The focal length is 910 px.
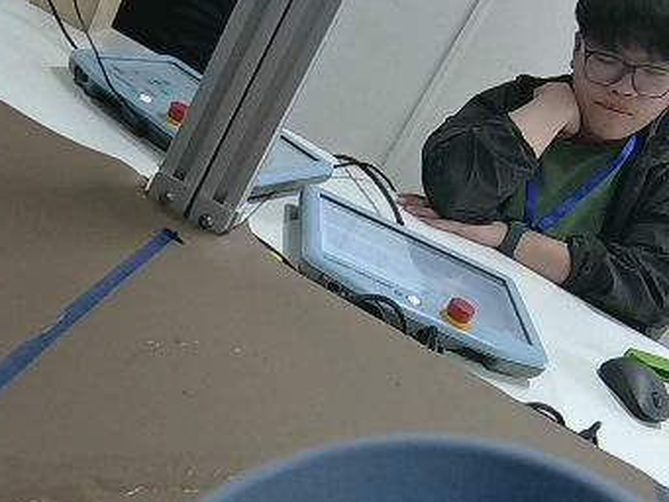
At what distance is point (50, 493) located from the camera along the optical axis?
1.212ft

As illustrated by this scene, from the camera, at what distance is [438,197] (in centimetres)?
131.2

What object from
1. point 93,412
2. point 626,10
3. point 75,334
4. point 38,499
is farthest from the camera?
point 626,10

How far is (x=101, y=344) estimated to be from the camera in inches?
18.78

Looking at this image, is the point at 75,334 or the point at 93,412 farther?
the point at 75,334

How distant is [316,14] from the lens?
0.586m

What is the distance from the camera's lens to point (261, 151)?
62.2 cm

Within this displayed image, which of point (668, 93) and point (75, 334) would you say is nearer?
point (75, 334)

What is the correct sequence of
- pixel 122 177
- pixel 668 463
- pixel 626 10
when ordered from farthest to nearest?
pixel 626 10 > pixel 668 463 > pixel 122 177

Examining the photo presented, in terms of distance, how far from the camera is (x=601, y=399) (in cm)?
105.1

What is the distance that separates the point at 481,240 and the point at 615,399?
342 mm

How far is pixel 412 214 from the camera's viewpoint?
1291 mm

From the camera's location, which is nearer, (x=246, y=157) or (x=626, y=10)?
(x=246, y=157)

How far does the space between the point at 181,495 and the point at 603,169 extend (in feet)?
3.820

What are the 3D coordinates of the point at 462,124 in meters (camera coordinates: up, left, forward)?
(0.193, -0.195, 1.399)

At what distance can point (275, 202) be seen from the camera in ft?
3.501

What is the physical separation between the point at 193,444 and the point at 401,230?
680 mm

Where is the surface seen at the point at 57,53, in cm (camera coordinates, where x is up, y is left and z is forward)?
(24.8, 34.8, 115.1)

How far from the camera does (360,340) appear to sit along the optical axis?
24.93 inches

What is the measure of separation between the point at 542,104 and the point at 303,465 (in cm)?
124.6

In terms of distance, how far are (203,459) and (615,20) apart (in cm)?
105.7

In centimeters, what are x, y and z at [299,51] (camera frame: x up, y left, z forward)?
(12.9, 2.3, 59.5)

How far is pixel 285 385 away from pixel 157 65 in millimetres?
780
